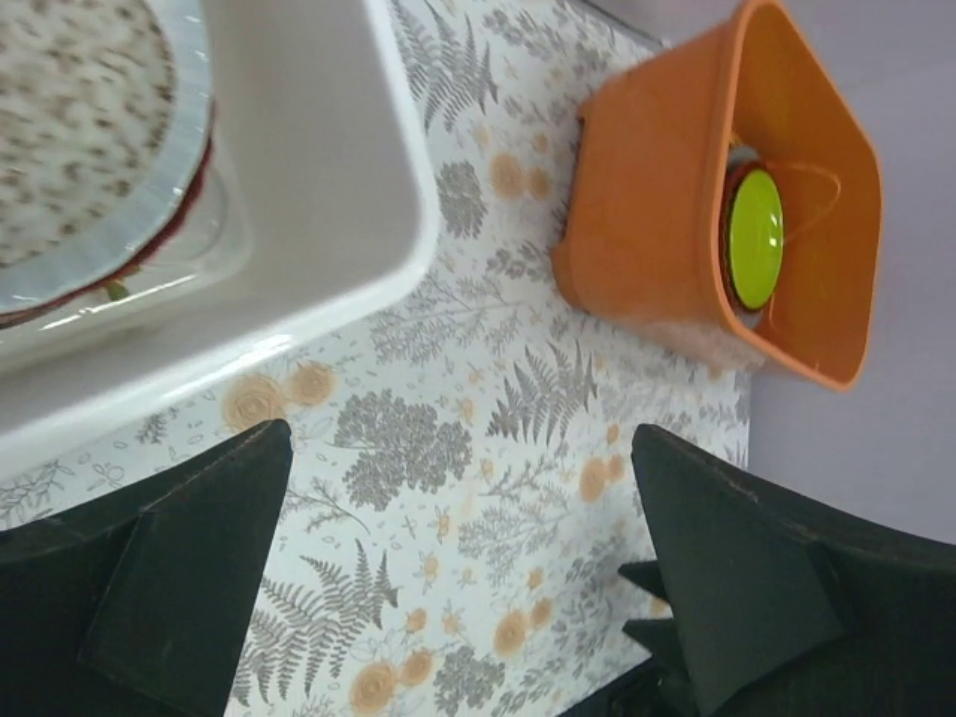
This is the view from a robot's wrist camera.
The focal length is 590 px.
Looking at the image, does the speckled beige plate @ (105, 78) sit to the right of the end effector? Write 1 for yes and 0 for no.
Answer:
0
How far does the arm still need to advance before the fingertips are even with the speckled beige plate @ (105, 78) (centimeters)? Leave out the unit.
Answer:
11.2
